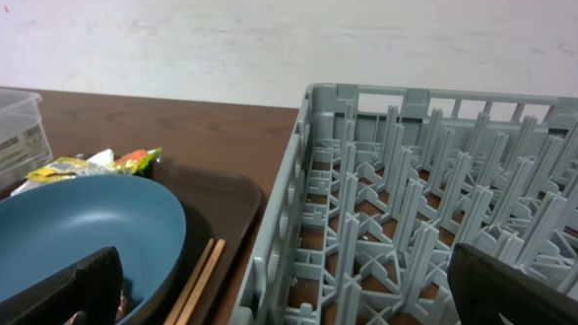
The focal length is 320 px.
- distance camera to the surface at <421, 303>: 25.5 cm
- the surface at <394, 220> depth (from camera): 34.4 cm
- the surface at <175, 26> depth value: 58.6 cm
